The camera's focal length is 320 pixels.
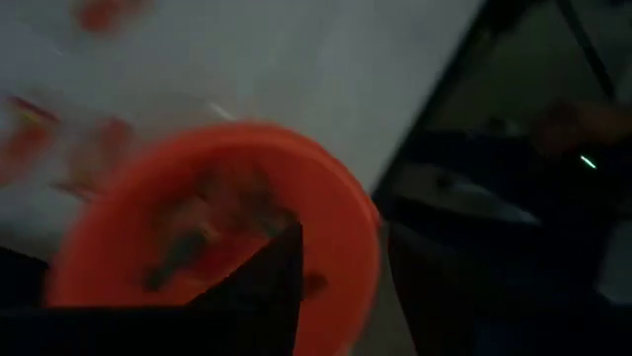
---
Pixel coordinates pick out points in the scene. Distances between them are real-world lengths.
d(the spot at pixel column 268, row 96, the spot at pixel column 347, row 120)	70 millimetres
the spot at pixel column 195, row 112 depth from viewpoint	227 millimetres
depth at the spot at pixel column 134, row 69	207 millimetres
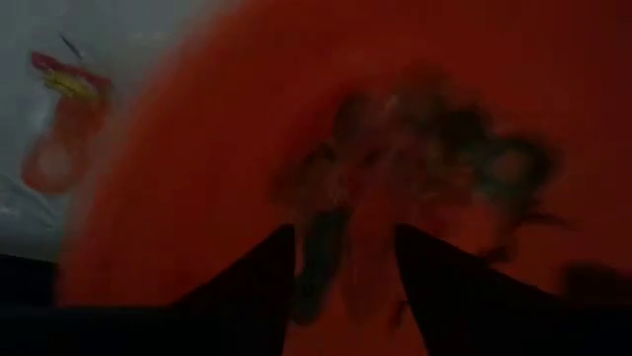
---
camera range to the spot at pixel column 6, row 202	131 millimetres
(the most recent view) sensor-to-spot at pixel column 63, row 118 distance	127 millimetres
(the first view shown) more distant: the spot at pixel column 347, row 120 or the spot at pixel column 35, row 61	the spot at pixel column 347, row 120
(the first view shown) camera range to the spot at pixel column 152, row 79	213 millimetres
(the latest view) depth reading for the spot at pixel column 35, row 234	138 millimetres
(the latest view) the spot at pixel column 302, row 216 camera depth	149 millimetres
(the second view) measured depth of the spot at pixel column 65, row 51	120 millimetres
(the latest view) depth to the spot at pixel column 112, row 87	127 millimetres
